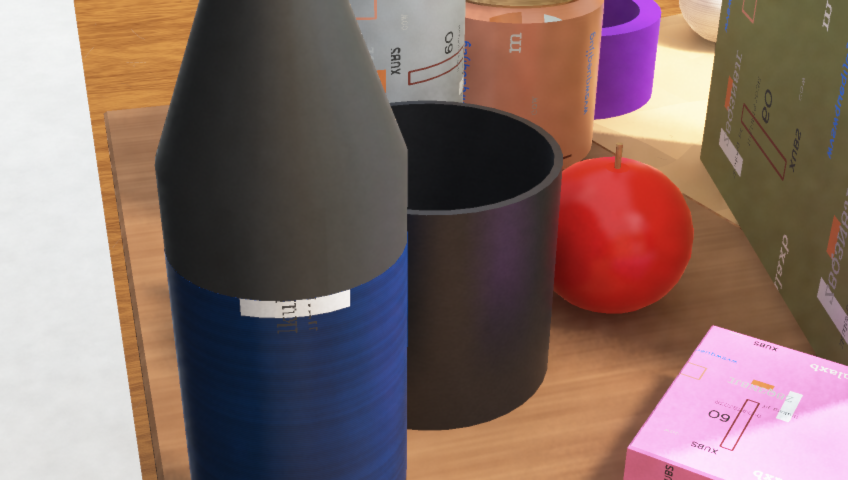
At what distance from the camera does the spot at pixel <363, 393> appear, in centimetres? 28.5
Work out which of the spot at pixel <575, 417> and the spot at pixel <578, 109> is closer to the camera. spot at pixel <575, 417>
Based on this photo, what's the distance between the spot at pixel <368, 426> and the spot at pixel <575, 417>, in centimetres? 13.9
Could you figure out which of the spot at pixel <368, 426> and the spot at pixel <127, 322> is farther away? spot at pixel <127, 322>
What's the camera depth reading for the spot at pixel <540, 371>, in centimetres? 42.3
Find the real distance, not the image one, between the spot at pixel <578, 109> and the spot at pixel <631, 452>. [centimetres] 24.2
